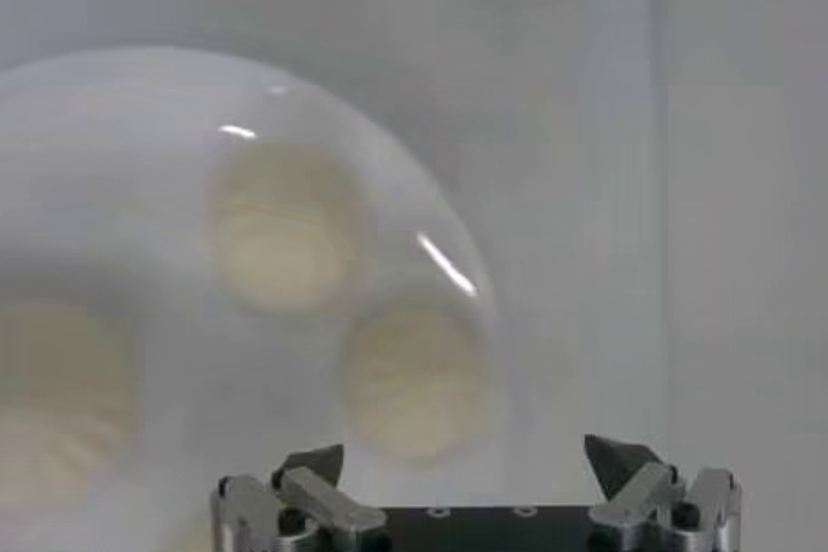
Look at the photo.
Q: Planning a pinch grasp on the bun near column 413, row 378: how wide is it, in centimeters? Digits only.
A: 9.1
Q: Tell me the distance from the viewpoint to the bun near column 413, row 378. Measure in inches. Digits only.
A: 13.6
